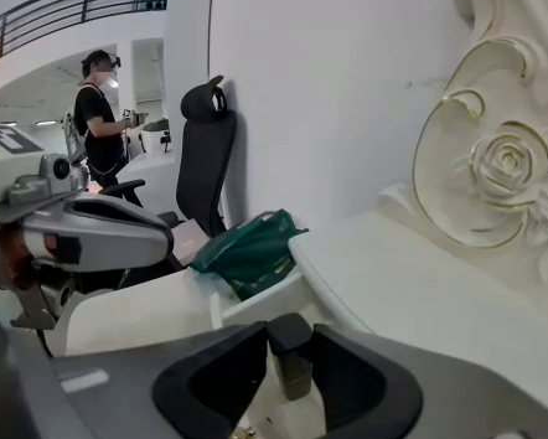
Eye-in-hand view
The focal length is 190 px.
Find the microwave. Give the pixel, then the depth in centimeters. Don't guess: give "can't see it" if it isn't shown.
can't see it
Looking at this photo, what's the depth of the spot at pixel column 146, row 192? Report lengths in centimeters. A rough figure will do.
About 109 cm
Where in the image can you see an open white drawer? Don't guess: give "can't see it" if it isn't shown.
column 274, row 298
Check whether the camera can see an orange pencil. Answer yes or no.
No
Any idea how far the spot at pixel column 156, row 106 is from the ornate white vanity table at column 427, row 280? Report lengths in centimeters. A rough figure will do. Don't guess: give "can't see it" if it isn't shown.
About 481 cm
